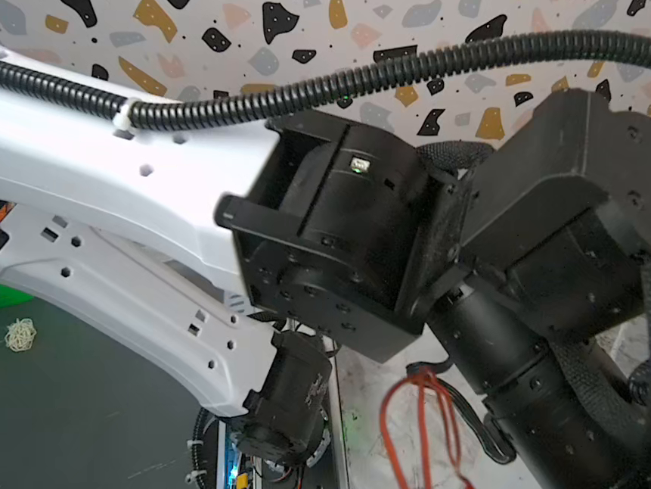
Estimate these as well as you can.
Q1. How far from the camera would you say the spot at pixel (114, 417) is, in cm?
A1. 58.3

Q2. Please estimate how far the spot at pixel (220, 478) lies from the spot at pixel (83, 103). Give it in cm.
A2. 40.5

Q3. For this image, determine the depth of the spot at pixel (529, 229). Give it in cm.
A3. 15.1

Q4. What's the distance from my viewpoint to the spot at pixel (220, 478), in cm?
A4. 51.5

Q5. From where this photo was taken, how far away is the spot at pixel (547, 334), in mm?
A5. 173

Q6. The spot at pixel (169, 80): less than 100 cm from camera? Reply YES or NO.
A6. YES.

